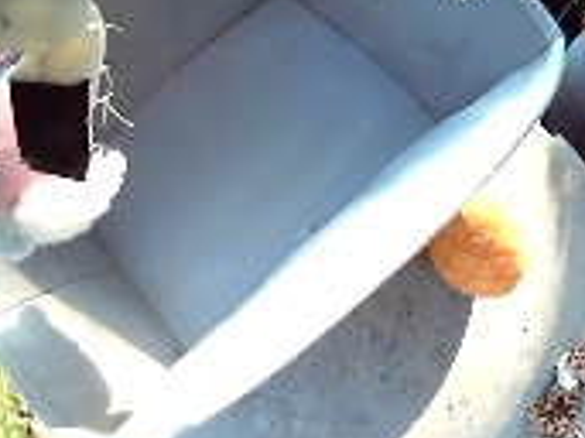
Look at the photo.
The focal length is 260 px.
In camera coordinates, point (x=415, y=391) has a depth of 0.220 m.
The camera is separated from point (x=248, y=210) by 0.226 m.
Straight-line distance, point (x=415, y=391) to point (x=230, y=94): 0.354 m.
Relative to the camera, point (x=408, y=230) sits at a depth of 0.075 m.
